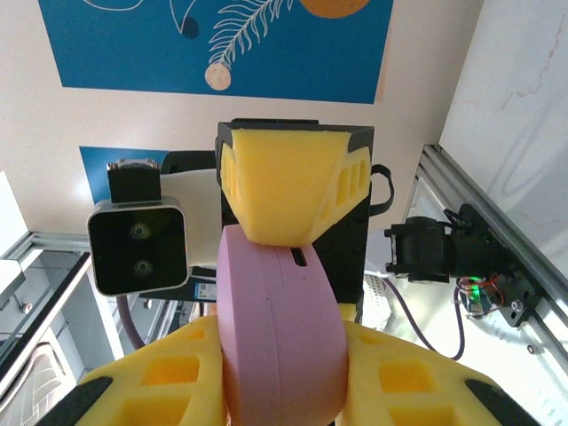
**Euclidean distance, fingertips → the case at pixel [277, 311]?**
The case at pixel [277, 311] is 1 in away.

